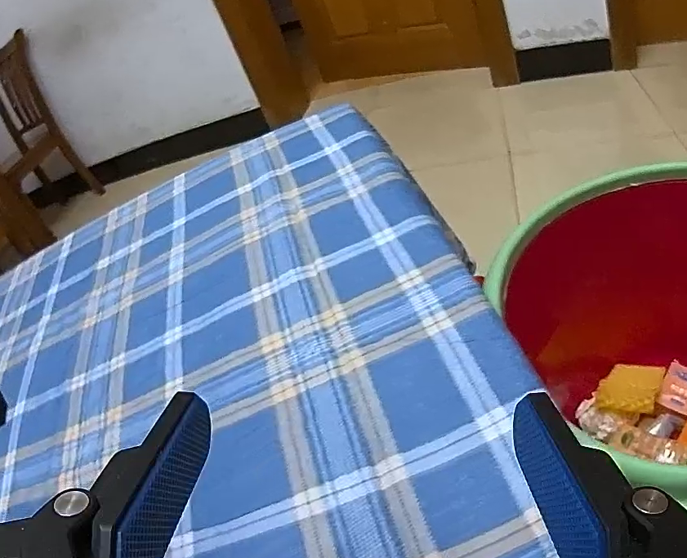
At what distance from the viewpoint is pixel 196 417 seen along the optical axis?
107 mm

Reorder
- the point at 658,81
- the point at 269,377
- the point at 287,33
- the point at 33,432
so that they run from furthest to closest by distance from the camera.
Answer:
the point at 287,33 → the point at 658,81 → the point at 33,432 → the point at 269,377

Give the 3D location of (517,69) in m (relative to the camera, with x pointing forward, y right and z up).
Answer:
(1.571, 0.598, 0.727)

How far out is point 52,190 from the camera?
2.333 m

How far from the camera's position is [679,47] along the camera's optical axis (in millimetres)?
1465

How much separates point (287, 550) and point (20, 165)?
2148 mm

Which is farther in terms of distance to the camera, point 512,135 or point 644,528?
point 512,135

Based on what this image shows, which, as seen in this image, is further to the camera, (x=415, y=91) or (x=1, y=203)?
(x=415, y=91)

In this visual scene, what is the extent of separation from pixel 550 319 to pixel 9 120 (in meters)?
2.588

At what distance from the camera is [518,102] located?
1505 mm

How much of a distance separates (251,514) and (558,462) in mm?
161

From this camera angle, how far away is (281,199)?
0.393m

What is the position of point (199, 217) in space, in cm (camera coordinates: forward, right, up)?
(42.5, -12.5, 5.3)

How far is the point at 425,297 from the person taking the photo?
26.3cm

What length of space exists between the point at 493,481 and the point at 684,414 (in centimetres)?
30.8

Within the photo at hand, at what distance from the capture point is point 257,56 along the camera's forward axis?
1741mm

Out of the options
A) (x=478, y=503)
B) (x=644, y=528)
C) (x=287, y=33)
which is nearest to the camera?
(x=644, y=528)

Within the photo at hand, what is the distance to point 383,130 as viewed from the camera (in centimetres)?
165.9

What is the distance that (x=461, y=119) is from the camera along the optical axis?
60.76 inches

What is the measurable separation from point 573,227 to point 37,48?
234.6cm

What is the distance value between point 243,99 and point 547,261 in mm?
1786

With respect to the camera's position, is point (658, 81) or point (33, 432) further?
point (658, 81)

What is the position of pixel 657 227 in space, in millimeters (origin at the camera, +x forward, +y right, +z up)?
(332, 239, 38)
